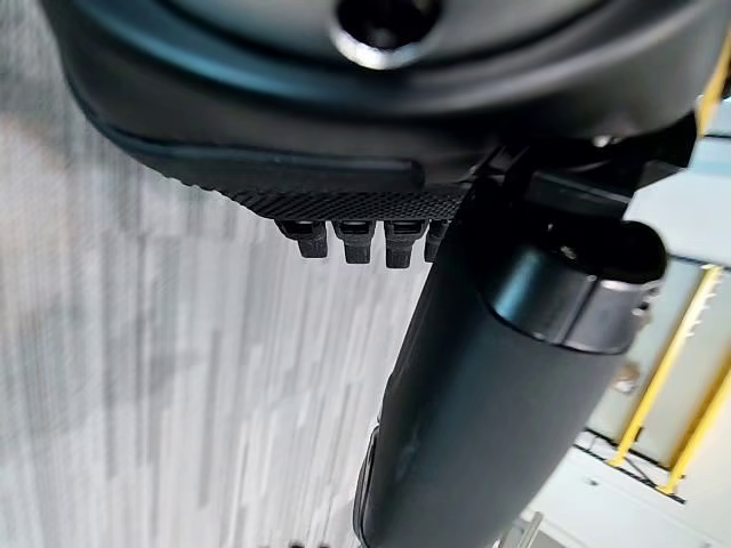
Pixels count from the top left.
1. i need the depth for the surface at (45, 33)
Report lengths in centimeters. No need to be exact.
43
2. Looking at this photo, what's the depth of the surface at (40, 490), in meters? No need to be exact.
0.60
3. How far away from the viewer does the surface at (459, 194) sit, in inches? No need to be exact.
3
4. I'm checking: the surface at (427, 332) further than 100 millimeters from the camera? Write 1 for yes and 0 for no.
0
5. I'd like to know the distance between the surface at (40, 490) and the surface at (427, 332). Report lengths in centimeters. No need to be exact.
90
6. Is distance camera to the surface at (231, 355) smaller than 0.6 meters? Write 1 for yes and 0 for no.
0
